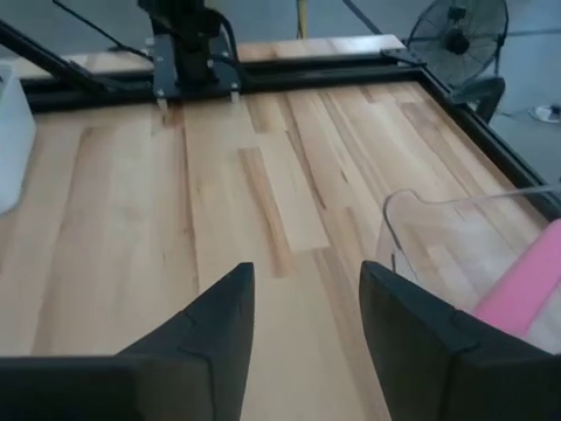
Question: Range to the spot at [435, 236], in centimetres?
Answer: 40.6 cm.

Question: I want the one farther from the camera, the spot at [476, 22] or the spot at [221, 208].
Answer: The spot at [476, 22].

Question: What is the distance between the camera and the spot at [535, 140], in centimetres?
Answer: 211.2 cm.

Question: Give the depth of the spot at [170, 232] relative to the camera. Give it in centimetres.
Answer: 39.4 cm.

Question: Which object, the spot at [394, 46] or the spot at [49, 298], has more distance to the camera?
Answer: The spot at [394, 46].

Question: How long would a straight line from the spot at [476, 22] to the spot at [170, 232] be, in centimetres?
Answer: 234.2 cm.

